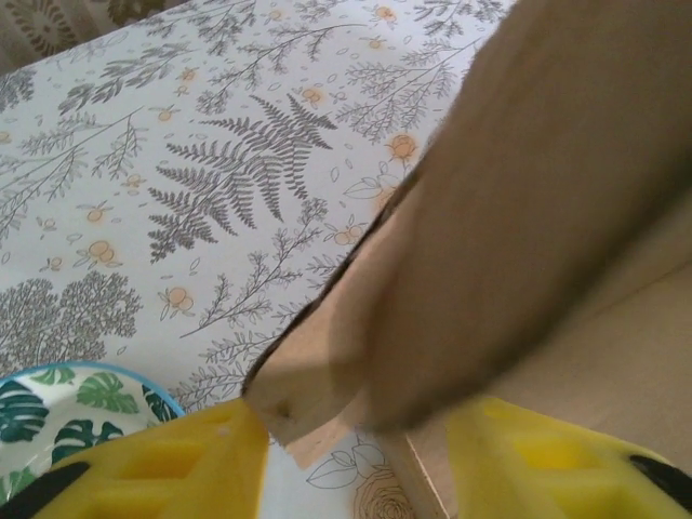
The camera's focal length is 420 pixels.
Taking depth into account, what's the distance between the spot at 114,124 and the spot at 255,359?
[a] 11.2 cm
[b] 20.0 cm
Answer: b
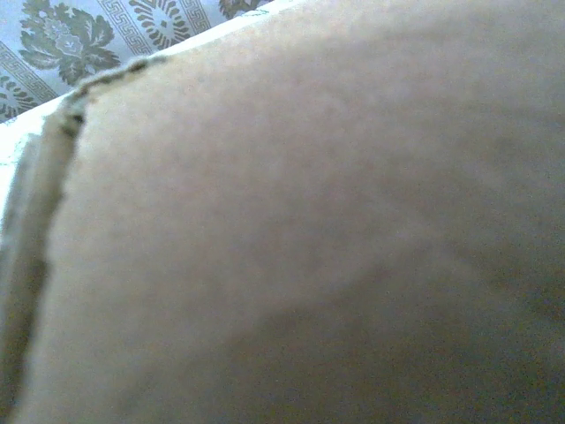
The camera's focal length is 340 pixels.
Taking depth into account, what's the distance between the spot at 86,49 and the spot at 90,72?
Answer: 2.0 cm
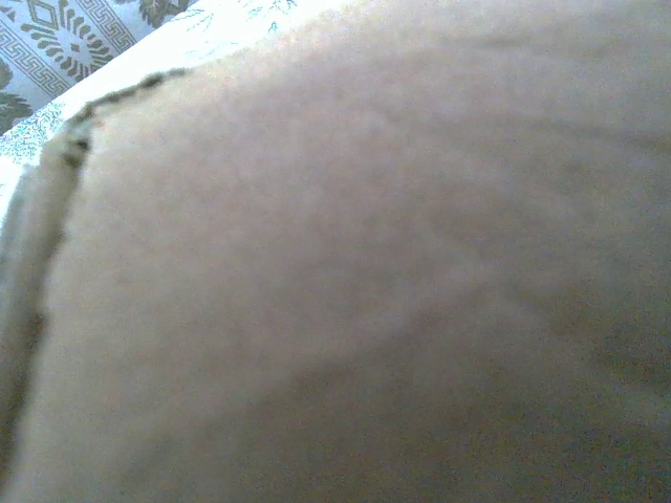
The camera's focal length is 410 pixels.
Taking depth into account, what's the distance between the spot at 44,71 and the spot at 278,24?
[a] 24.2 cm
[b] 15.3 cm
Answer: b
